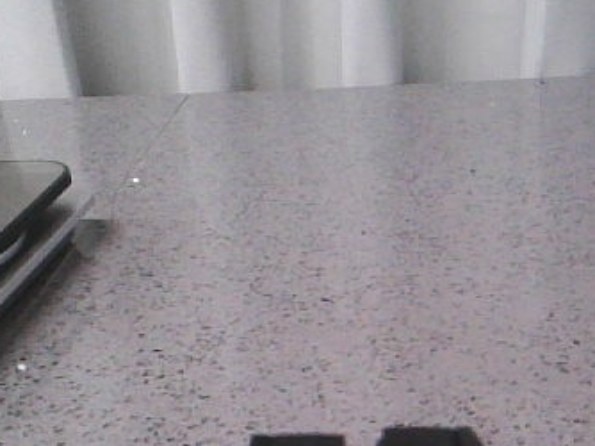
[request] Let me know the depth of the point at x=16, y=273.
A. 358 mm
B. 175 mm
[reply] A. 358 mm
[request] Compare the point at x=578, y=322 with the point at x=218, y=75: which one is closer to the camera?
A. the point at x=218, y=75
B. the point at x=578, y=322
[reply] B. the point at x=578, y=322
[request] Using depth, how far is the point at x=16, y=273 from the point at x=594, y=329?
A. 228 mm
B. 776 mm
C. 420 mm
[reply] A. 228 mm
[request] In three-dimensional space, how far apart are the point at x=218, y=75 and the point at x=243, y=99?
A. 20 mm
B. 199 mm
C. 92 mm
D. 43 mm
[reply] D. 43 mm
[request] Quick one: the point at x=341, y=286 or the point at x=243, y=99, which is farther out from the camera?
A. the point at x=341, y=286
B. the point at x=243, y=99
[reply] B. the point at x=243, y=99
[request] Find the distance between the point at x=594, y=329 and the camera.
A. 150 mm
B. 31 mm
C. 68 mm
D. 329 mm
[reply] D. 329 mm
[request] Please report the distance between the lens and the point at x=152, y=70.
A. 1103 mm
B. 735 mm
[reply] B. 735 mm
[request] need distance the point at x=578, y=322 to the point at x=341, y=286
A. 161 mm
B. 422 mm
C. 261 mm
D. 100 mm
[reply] D. 100 mm
